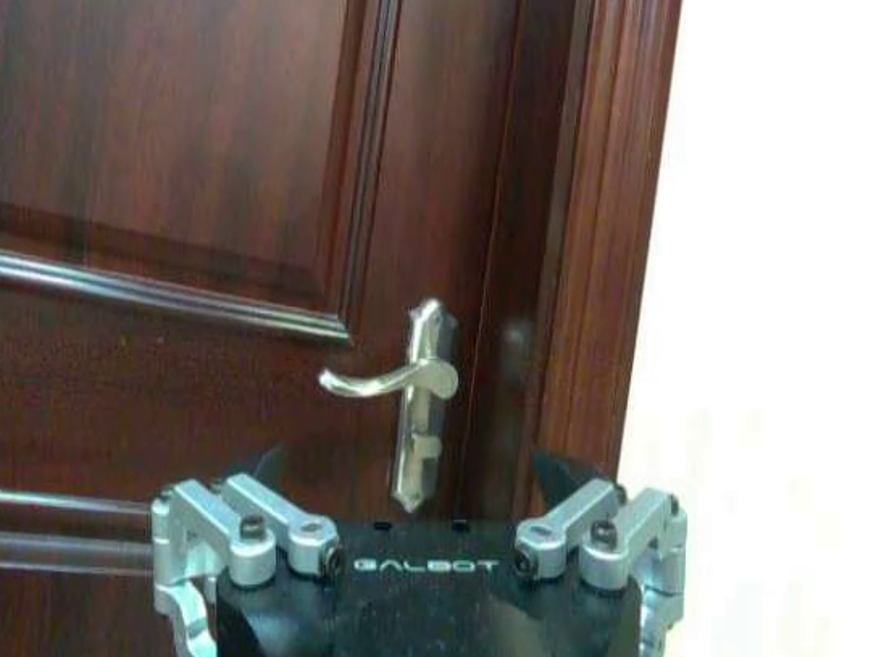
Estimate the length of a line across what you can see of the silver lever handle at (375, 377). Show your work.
True size ≈ 12.4 cm
Endpoints: (320, 377), (457, 377)
Apparent size = 457 − 320 = 137 px
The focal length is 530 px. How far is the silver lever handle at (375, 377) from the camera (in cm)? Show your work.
Distance from the camera = focal length × true size / apparent size = 530 × 12.4 / 137 = 48.0 cm
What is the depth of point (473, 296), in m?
0.51
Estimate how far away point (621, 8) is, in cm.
41.0
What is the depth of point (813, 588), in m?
0.50
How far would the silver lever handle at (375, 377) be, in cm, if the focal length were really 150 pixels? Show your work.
Distance from the camera = focal length × true size / apparent size = 150 × 12.4 / 137 = 13.6 cm
